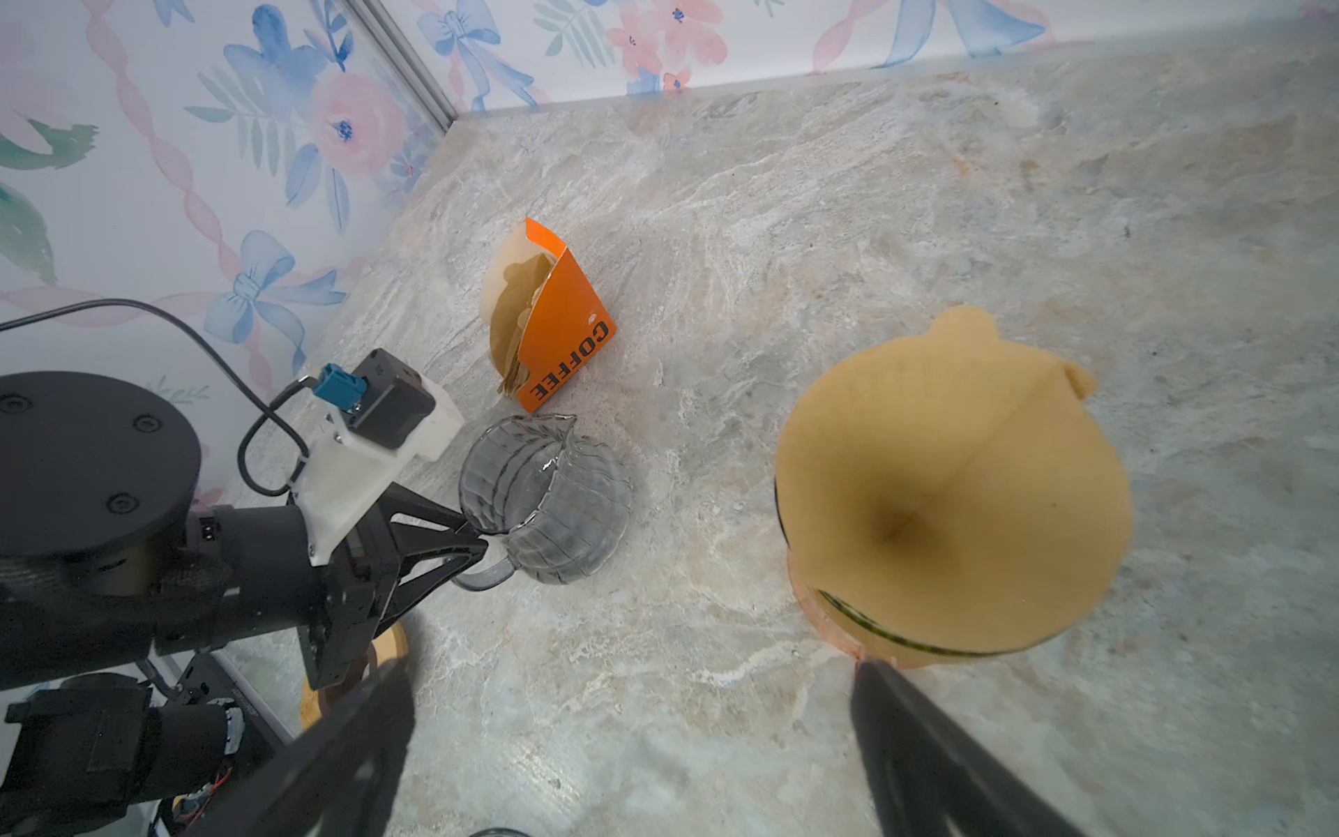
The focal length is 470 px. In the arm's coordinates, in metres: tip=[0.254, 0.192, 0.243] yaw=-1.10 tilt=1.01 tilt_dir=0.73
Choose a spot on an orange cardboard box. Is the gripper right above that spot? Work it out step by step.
Orange cardboard box: at (541, 309)
Where the gripper would land: (772, 687)
Offset right in the picture: about -0.127 m
Offset up in the picture: about 0.238 m
Picture right, in the arm's axes = (cos(yaw), sin(yaw)) = (cos(-1.10), sin(-1.10)) = (0.454, -0.891)
Picture up, in the arm's axes = (-sin(yaw), cos(yaw)) = (0.891, 0.454)
Move = offset right * picture right + offset up * picture up = -0.127 * (0.454, -0.891) + 0.238 * (0.891, 0.454) = (0.154, 0.221) m
Goal = tip + move = (0.254, 0.192) + (0.154, 0.221) = (0.408, 0.413) m
Distance to move = sqrt(0.154^2 + 0.221^2) = 0.269 m
Lined up (within 0.02 m)? 0.269 >= 0.02, so no
